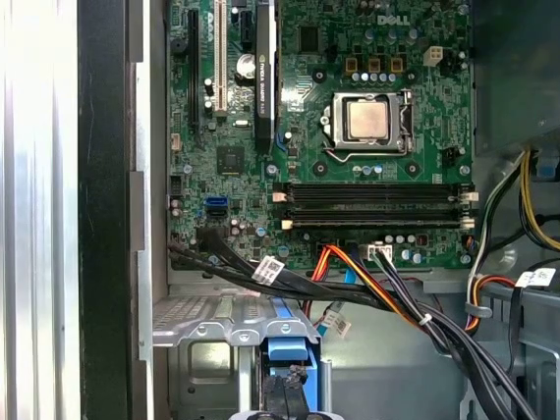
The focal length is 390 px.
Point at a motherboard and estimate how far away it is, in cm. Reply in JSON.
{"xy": [321, 128], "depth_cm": 31.2}
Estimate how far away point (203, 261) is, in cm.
26.2
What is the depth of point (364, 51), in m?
0.313
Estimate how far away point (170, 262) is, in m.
0.311
